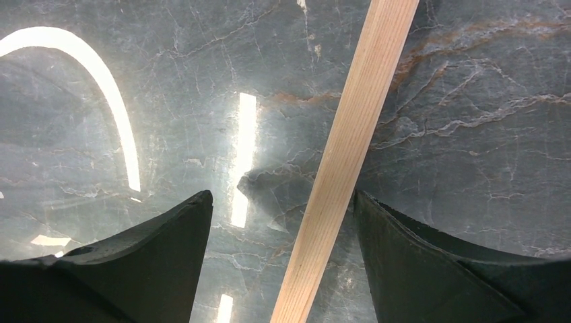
Find the distance between the spot at (115, 205) and the camera. 207mm from the camera.
I want the depth gap: how far behind the spot at (556, 243) is the spot at (17, 134)? Looks like 96mm.
From where the camera stands, is the spot at (82, 128) or the spot at (471, 182) closer? The spot at (471, 182) is closer to the camera.
Guess how far the spot at (378, 100) is from the lens. I'd estimate 126mm.
i need the depth for the spot at (488, 107) About 130mm from the camera.
